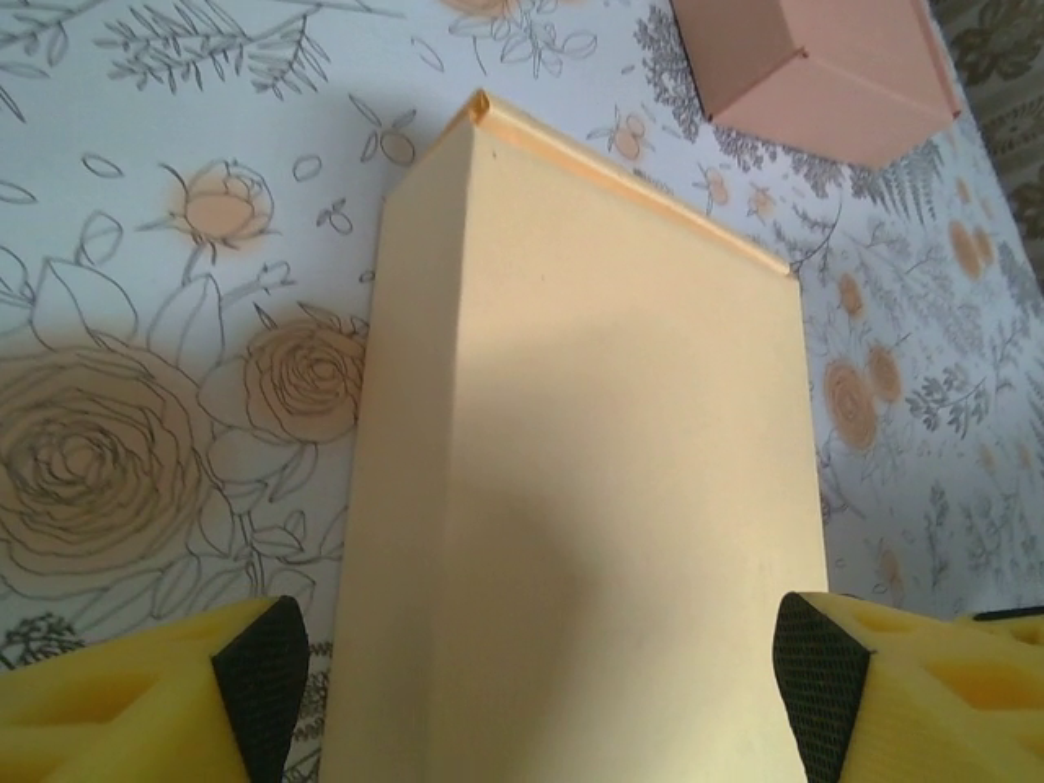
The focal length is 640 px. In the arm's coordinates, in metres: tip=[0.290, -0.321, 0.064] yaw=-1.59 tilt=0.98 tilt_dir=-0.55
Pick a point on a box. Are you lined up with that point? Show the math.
Box: pixel (581, 530)
Going straight down, the gripper lands at: (517, 624)
Gap right in the image ≈ 0.013 m
Gap up in the image ≈ 0.015 m
Image right, in the arm's axes = (cos(yaw), sin(yaw)) = (cos(-1.59), sin(-1.59)) = (-0.019, -1.000)
Image up, in the arm's axes = (-sin(yaw), cos(yaw)) = (1.000, -0.019)
Move = gap right × image right + gap up × image up = 0.013 × (-0.019, -1.000) + 0.015 × (1.000, -0.019) = (0.015, -0.013) m
New position = tip + move = (0.290, -0.321) + (0.015, -0.013) = (0.305, -0.334) m
Length of the move = √(0.015² + (-0.013)²) = 0.01985 m
Lined up (within 0.02 m)? 0.01985 < 0.02, so yes
